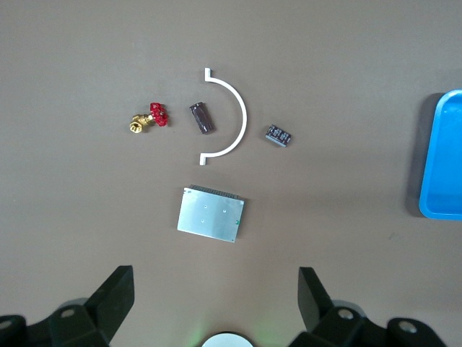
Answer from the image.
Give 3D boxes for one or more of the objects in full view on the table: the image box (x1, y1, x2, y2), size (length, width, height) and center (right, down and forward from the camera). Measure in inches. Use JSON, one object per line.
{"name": "white curved handle", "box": [200, 68, 247, 166], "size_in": [7.7, 3.6, 1.0], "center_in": [-0.5, -4.4, 23.1]}
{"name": "brass valve", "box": [130, 114, 156, 134], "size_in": [1.7, 1.5, 1.3], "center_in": [-7.3, -4.2, 23.4]}

